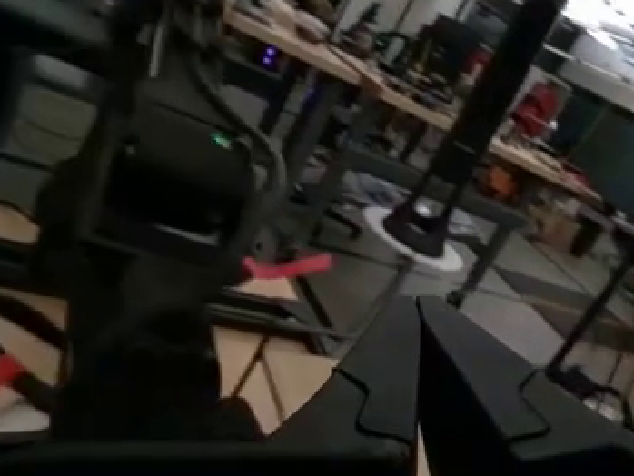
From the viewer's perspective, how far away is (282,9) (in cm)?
302.6

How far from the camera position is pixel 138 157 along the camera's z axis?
0.925 ft

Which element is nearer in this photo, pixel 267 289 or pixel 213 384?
pixel 213 384

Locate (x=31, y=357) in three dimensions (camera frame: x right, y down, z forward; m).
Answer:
(-0.295, 0.124, 0.638)

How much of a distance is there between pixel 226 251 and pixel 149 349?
7.1 centimetres

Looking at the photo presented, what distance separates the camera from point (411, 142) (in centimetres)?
314.4

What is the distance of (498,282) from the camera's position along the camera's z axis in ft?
13.283

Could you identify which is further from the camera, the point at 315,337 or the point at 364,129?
the point at 364,129

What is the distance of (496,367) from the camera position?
0.241 feet

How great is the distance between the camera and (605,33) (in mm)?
5103

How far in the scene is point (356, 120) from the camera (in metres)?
2.863

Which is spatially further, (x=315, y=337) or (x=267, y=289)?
(x=267, y=289)

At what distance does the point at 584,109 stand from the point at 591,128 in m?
0.243

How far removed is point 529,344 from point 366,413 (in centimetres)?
357.4

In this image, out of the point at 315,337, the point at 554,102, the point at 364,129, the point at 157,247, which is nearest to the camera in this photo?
the point at 157,247

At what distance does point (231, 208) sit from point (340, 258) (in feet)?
10.102

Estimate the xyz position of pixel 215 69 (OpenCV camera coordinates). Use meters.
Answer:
(-0.063, -0.105, 0.369)

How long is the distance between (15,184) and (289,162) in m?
1.194

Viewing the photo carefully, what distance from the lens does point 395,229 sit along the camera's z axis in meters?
2.025

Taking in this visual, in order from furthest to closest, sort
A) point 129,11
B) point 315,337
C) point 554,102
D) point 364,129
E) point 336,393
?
point 554,102 > point 364,129 > point 315,337 > point 129,11 > point 336,393

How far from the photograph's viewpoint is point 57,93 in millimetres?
3141

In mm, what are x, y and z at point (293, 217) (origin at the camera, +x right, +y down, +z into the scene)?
(-113, -106, 2998)

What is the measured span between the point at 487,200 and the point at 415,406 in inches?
128.99
